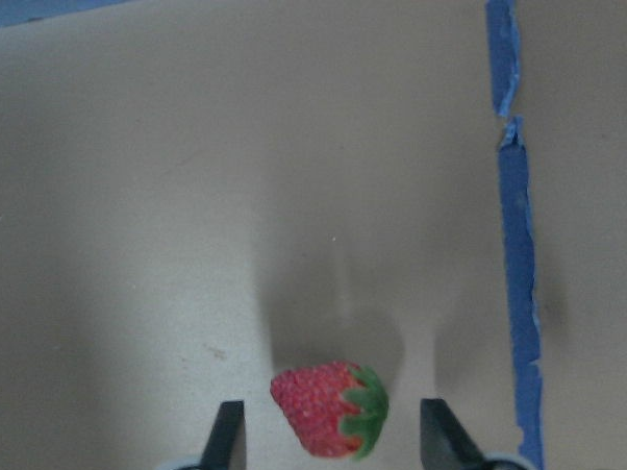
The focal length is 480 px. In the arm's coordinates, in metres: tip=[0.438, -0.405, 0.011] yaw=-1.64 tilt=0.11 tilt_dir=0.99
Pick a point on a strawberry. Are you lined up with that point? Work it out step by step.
Strawberry: pixel (333, 403)
Going straight down, the gripper lands at: (332, 426)
Error right in the picture: about 0.000 m
Error up in the picture: about 0.008 m
Picture right, in the arm's axes = (cos(yaw), sin(yaw)) = (cos(-1.64), sin(-1.64)) = (-0.069, -0.998)
Picture up, in the arm's axes = (-sin(yaw), cos(yaw)) = (0.998, -0.069)
Move = error right * picture right + error up * picture up = 0.000 * (-0.069, -0.998) + 0.008 * (0.998, -0.069) = (0.008, -0.001) m
New position = tip + move = (0.438, -0.405) + (0.008, -0.001) = (0.446, -0.406) m
Length of the move = sqrt(0.008^2 + (-0.001)^2) = 0.008 m
Lined up (within 0.02 m)? 0.008 < 0.02, so yes
